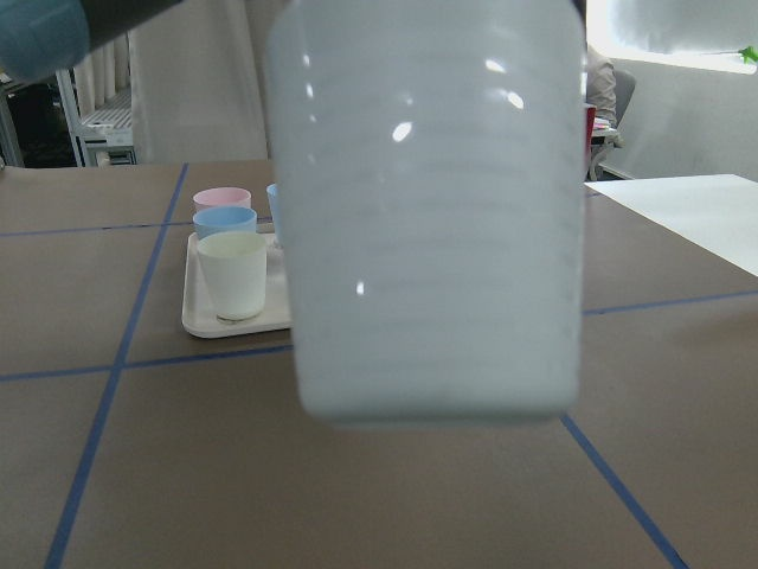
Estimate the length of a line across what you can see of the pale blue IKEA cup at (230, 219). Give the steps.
Real size ≈ 7.4 cm
Edges: (195, 224), (256, 216)
Size in pixels = √((256 − 195)² + (224 − 216)²) = 62 px
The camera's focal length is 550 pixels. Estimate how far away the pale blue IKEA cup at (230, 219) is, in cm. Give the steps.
Distance from the camera = focal length × real size / size in pixels = 550 × 7.4 / 62 = 65.6 cm
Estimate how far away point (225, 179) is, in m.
1.127
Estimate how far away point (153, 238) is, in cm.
84.3
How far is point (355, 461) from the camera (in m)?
0.433
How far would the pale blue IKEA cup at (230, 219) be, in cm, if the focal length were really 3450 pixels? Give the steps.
Distance from the camera = focal length × real size / size in pixels = 3450 × 7.4 / 62 = 411.8 cm
